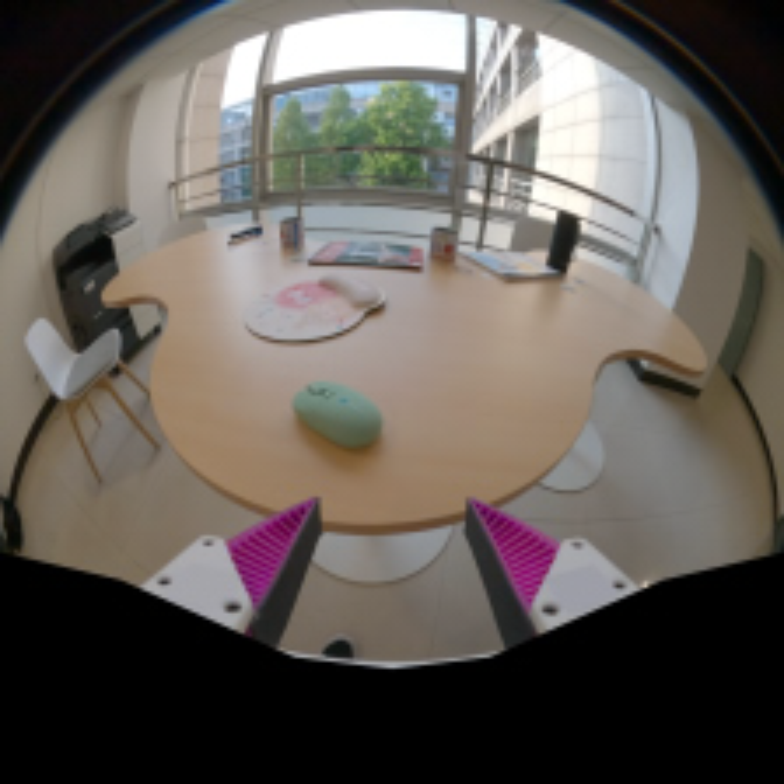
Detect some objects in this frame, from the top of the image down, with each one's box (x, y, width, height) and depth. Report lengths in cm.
black speaker: [546, 210, 35, 63], 76.7 cm
white chair: [511, 214, 42, 38], 141.1 cm
white chair: [158, 217, 48, 31], 135.4 cm
mug: [280, 217, 24, 31], 77.1 cm
mug: [430, 228, 28, 34], 69.9 cm
magazine: [308, 242, 116, 28], 72.9 cm
magazine: [462, 252, 102, 28], 75.1 cm
round mouse pad: [245, 280, 123, 60], 49.4 cm
green computer mouse: [294, 382, 88, 66], 28.9 cm

